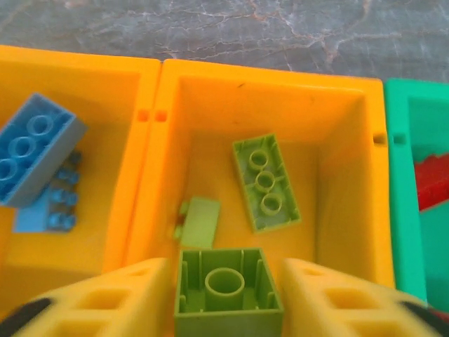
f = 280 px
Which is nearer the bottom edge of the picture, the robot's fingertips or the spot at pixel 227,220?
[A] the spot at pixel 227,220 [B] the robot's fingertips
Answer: B
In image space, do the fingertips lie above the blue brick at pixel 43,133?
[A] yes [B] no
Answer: B
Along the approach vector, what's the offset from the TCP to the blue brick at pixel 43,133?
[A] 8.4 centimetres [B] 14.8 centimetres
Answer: A
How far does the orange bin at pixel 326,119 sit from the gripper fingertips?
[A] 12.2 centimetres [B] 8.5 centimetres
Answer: A
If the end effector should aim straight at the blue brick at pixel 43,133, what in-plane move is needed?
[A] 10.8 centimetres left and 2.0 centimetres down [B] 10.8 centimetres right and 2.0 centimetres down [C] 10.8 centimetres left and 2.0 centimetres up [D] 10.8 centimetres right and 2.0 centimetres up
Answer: C
